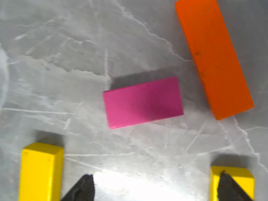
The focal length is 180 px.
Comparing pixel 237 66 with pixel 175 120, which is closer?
pixel 237 66

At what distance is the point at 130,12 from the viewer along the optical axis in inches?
5.91

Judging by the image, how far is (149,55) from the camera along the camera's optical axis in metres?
0.151

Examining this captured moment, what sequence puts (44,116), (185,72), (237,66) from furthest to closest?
1. (44,116)
2. (185,72)
3. (237,66)

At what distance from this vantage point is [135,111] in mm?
144

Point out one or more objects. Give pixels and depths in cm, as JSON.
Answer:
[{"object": "orange bar", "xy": [214, 52], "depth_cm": 12.8}, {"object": "magenta half-block", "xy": [142, 103], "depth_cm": 14.2}]

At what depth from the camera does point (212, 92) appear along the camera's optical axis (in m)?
0.132

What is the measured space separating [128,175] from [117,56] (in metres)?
0.097

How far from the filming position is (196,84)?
0.147 metres

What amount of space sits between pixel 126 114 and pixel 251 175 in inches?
4.13

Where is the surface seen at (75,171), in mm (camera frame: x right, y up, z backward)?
(-52, -59, -177)

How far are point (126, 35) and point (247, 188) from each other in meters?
0.146

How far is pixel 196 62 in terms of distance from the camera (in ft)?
0.431

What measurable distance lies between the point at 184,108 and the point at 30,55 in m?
0.146

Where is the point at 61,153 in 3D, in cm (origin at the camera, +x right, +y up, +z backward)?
(-6.3, -4.2, -17.1)

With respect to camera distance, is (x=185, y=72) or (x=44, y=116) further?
(x=44, y=116)

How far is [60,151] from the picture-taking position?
6.69 inches

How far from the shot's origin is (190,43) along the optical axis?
0.131 metres
